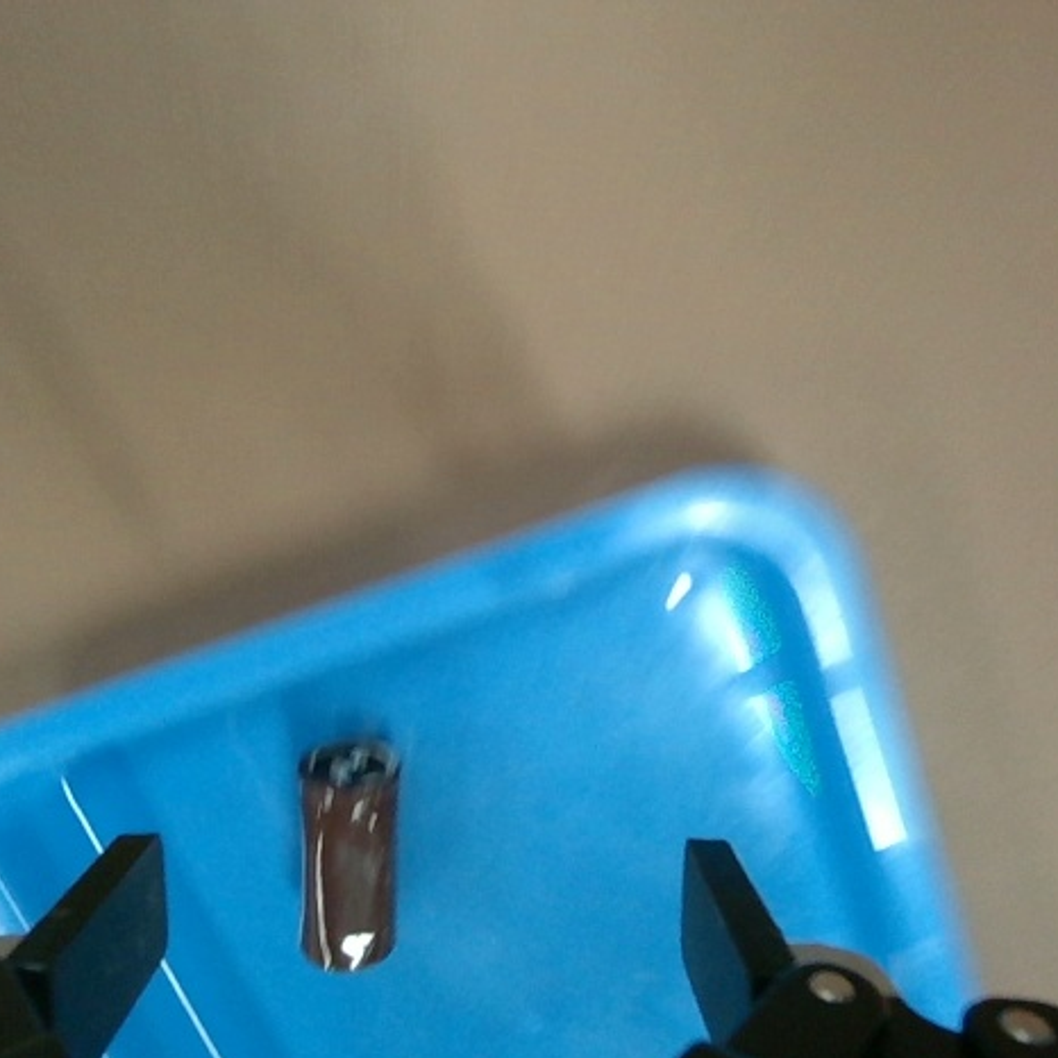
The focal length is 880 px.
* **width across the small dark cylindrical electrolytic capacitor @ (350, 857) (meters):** 0.025
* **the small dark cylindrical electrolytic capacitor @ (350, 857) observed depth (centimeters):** 23.7
